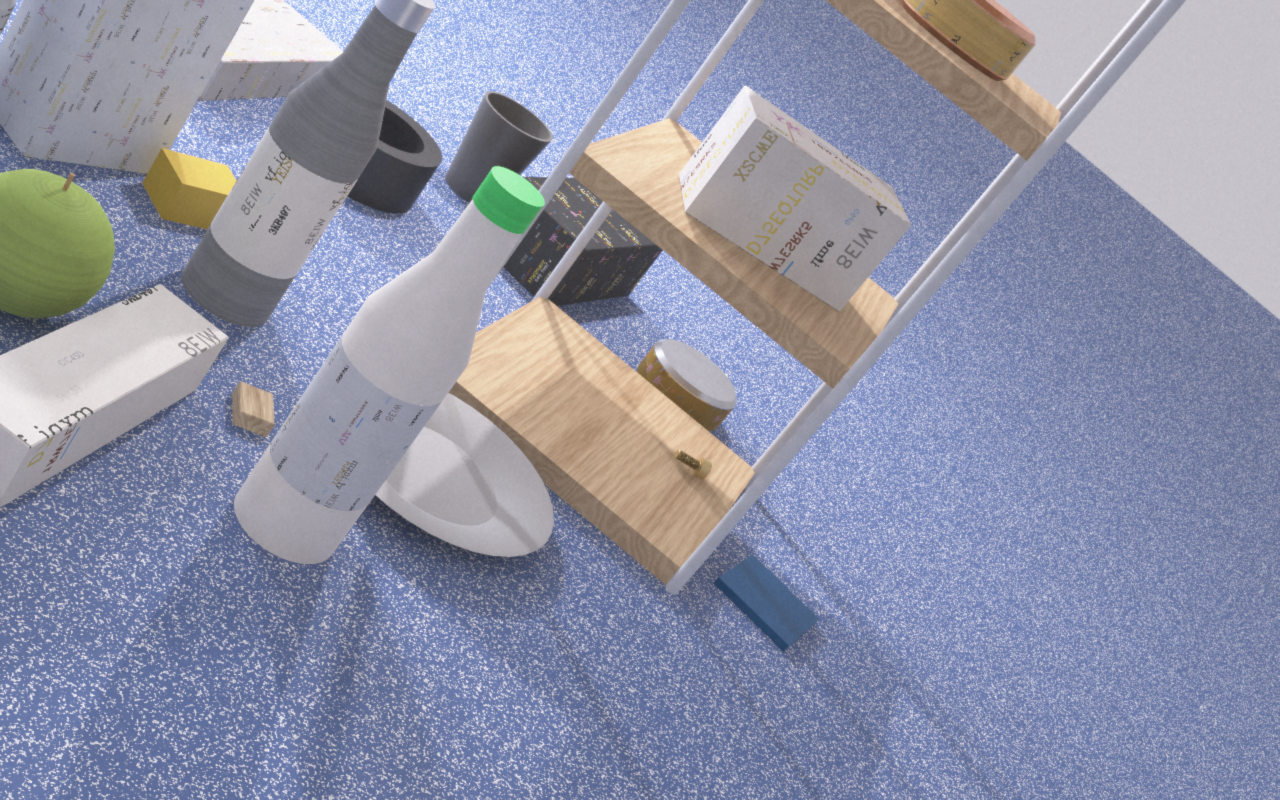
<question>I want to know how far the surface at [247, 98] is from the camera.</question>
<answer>roughly 119.4 cm</answer>
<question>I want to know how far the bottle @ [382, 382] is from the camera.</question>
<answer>roughly 72.1 cm</answer>
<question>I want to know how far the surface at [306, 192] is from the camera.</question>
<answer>roughly 87.5 cm</answer>
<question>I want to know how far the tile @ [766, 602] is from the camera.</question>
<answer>roughly 104.8 cm</answer>
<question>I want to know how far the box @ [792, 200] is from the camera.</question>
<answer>roughly 96.1 cm</answer>
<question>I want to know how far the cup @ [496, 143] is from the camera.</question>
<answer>roughly 127.9 cm</answer>
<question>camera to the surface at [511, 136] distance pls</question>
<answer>roughly 127.3 cm</answer>
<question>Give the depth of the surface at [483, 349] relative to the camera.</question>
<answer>roughly 106.1 cm</answer>
